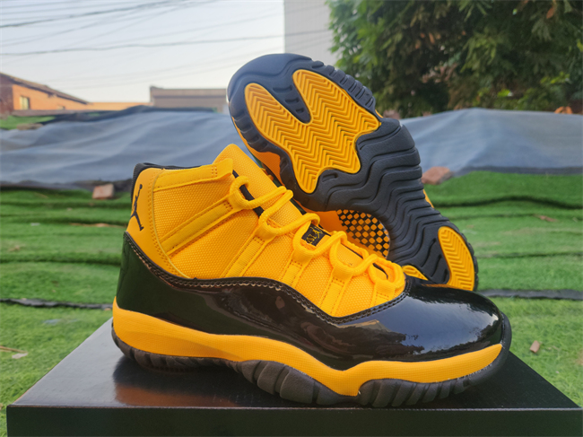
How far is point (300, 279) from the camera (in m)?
0.230
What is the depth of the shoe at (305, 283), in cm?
28.5
